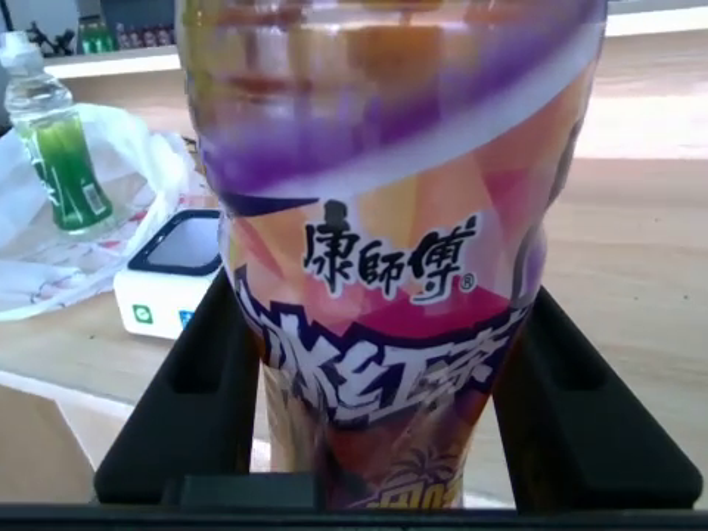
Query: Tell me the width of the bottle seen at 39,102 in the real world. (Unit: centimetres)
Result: Around 6 centimetres across.
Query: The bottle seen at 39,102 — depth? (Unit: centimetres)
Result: Roughly 51 centimetres.
